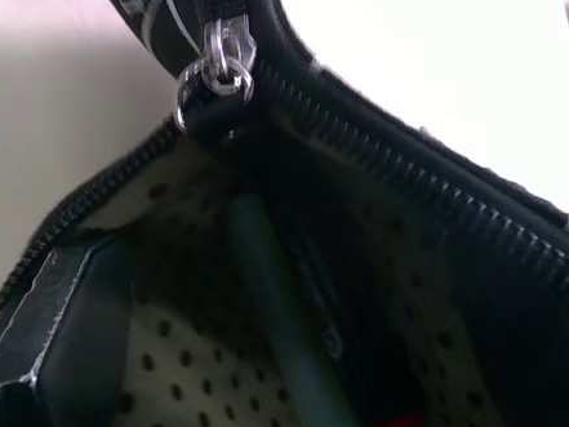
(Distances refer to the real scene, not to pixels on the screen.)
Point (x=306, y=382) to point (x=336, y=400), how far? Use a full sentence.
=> Point (x=306, y=382) and point (x=336, y=400) sit about 0.7 centimetres from each other.
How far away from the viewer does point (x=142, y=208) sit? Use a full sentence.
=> Point (x=142, y=208) appears at a camera distance of 8.3 centimetres.
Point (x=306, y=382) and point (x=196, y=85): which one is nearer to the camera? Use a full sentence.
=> Checking point (x=306, y=382) against point (x=196, y=85), the one with less depth is point (x=196, y=85).
